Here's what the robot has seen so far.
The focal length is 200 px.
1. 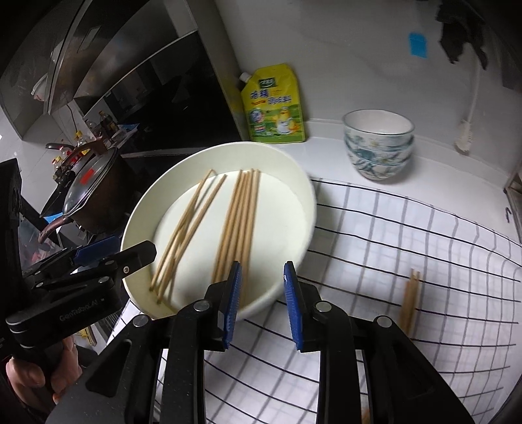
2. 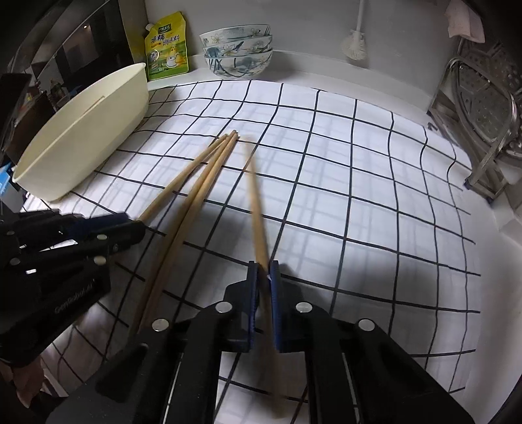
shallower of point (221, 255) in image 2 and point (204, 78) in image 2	point (221, 255) in image 2
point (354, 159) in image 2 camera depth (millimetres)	180
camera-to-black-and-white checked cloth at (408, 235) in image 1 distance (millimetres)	234
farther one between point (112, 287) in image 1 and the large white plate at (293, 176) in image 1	large white plate at (293, 176) in image 1
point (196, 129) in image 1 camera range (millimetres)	440
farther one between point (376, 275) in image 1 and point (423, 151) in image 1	point (423, 151) in image 1
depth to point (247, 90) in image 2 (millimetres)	228
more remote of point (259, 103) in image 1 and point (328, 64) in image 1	point (259, 103) in image 1
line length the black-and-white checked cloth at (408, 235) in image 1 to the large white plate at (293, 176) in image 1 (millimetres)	191
